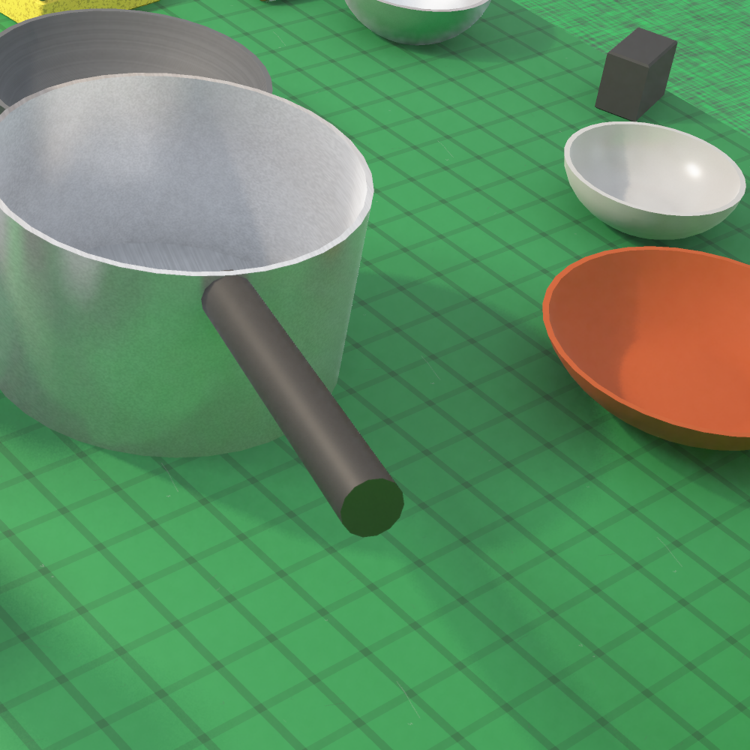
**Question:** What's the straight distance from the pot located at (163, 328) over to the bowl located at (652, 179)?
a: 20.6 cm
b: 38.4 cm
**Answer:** b

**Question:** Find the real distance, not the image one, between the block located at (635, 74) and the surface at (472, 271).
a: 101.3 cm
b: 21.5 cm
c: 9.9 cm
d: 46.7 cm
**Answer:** b

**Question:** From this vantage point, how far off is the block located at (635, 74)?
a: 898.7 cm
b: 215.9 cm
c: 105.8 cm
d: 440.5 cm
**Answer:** c

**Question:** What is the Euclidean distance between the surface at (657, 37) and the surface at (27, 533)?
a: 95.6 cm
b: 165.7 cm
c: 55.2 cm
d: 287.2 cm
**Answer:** c

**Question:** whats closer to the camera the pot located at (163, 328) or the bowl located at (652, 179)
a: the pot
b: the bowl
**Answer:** a

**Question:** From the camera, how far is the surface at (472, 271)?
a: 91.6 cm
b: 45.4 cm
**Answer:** a

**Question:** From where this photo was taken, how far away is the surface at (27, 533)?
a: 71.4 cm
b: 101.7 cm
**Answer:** a

